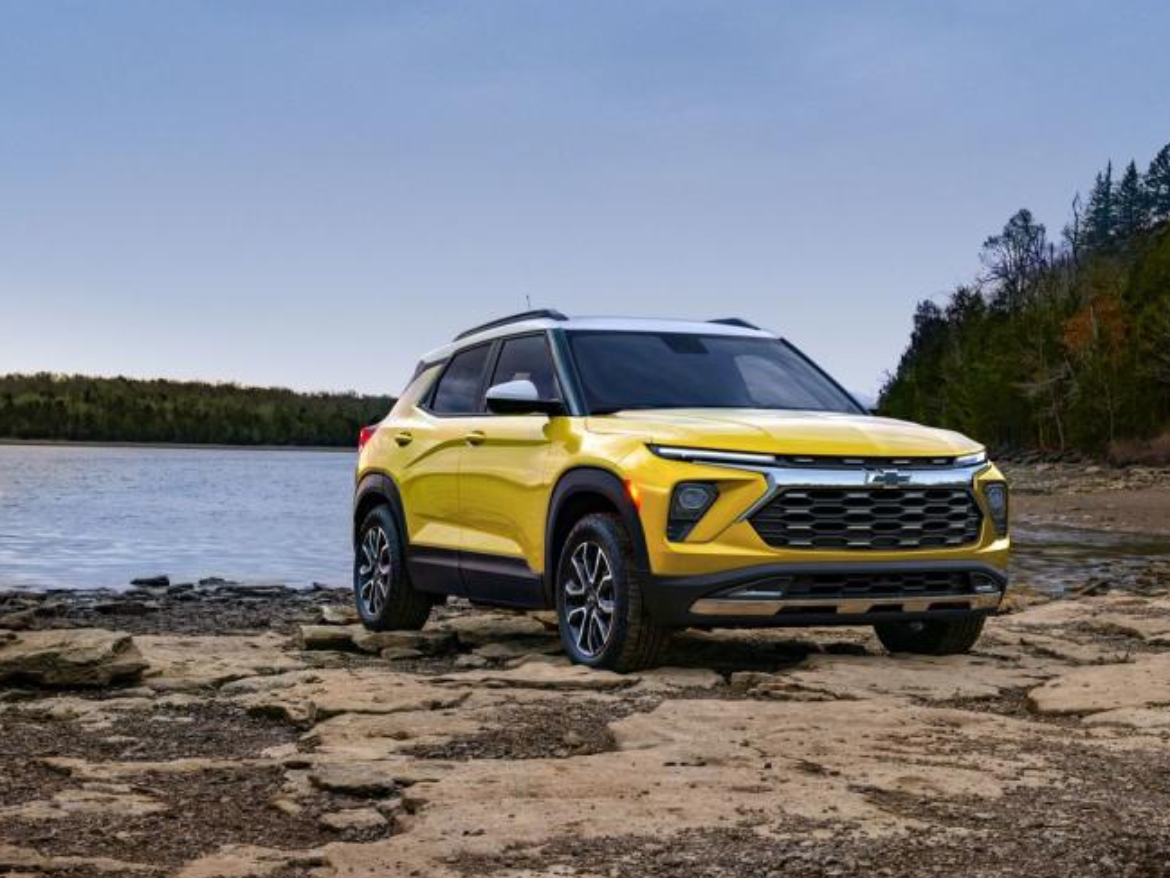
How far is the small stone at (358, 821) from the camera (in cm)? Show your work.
Opposite edges: (318, 821), (389, 821)
Physical size ~ 22.7 cm
Size in pixels = 389 - 318 = 71 px
Focal length ~ 1710 px
Distance from the camera = focal length * physical size / size in pixels = 1710 * 22.7 / 71 = 546.7 cm
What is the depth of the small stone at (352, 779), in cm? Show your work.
Opposite edges: (308, 773), (398, 786)
Physical size ~ 32.3 cm
Size in pixels = sqrt((398 - 308)**2 + (786 - 773)**2) = 91 px
Distance from the camera = focal length * physical size / size in pixels = 1710 * 32.3 / 91 = 607.0 cm
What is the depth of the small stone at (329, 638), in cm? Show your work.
Opposite edges: (299, 636), (354, 639)
Physical size ~ 34.6 cm
Size in pixels = sqrt((354 - 299)**2 + (639 - 636)**2) = 55 px
Distance from the camera = focal length * physical size / size in pixels = 1710 * 34.6 / 55 = 1075.7 cm
